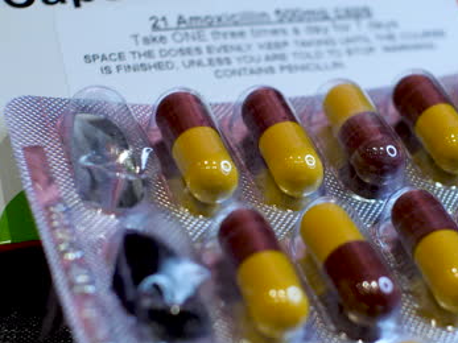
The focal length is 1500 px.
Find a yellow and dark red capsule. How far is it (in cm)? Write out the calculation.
Pixel: (263, 273)
Opposite edges: (235, 210), (291, 331)
Size in the image = sqrt((291 - 235)^2 + (331 - 210)^2) = 133 px
Real size ≈ 1.9 cm
Distance from the camera = focal length * real size / size in the image = 1500 * 1.9 / 133 = 21.4 cm
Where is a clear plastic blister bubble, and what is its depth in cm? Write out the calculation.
Pixel: (345, 273)
Opposite edges: (309, 205), (379, 338)
Size in the image = sqrt((379 - 309)^2 + (338 - 205)^2) = 150 px
Real size ≈ 2.2 cm
Distance from the camera = focal length * real size / size in the image = 1500 * 2.2 / 150 = 22.0 cm
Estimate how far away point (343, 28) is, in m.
0.278
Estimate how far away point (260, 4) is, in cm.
27.6
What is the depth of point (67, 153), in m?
0.230
